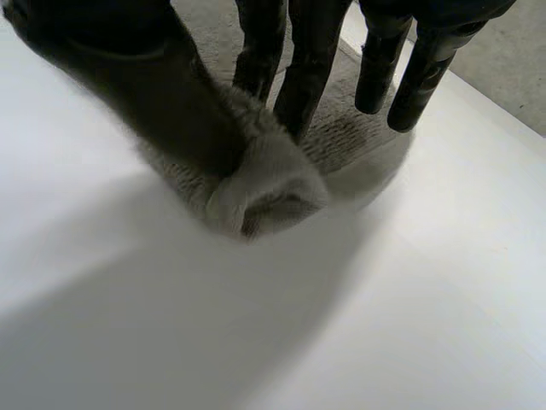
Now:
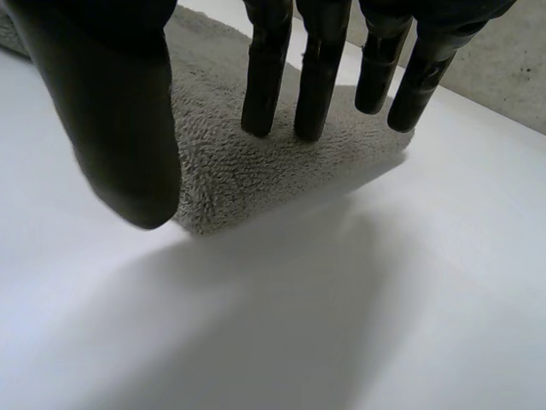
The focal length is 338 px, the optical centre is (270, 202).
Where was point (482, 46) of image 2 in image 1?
out of view
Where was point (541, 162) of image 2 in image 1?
[446, 99]
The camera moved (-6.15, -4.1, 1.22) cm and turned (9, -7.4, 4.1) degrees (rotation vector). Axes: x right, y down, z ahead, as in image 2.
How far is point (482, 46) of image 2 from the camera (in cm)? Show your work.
Same point in image 1: out of view, so can't triangulate
Depth by eye ≈ 58.8 cm
